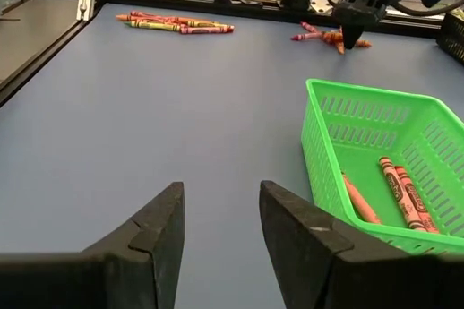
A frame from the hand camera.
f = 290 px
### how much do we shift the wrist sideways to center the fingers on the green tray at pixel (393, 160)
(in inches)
Around 6.6 in to the right.

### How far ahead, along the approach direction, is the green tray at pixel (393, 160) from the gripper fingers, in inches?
5.6 in in the pointing direction.

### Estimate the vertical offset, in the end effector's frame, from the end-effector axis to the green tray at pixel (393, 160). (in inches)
It's 1.7 in down in the gripper's frame.

